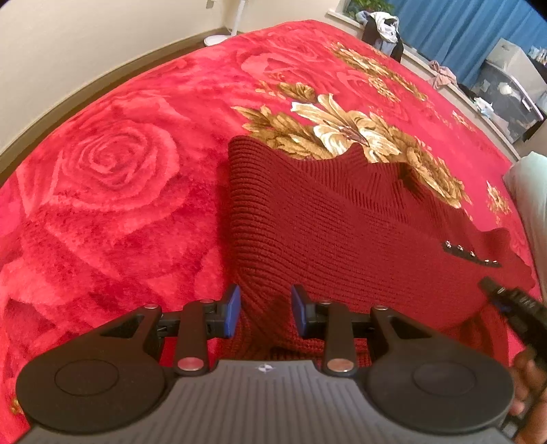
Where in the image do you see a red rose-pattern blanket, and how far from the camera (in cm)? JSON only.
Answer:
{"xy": [113, 191], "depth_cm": 21.0}

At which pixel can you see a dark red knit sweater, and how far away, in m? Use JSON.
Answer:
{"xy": [342, 218], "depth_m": 0.242}

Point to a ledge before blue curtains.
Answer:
(461,27)

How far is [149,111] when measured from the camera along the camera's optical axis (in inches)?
10.97

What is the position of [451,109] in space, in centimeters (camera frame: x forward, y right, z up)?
(90.7, 91.4, 59.3)

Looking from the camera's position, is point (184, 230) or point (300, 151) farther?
point (300, 151)

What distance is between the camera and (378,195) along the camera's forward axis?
303 millimetres

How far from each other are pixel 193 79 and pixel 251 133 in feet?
0.524

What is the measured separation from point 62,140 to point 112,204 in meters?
0.145

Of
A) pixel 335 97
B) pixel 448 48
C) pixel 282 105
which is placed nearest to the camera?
pixel 282 105

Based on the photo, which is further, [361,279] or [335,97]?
[335,97]

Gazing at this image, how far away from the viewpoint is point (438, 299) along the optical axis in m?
0.233

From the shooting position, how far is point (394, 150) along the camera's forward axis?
41.6 cm

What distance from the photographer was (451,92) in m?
1.285

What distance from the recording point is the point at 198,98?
316mm

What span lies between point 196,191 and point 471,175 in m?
0.724

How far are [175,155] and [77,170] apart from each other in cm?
11.3

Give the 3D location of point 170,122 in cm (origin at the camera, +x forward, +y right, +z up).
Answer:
(27.6, -11.7, 13.0)

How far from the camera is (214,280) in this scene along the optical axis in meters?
0.200

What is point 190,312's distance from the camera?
3.61 inches
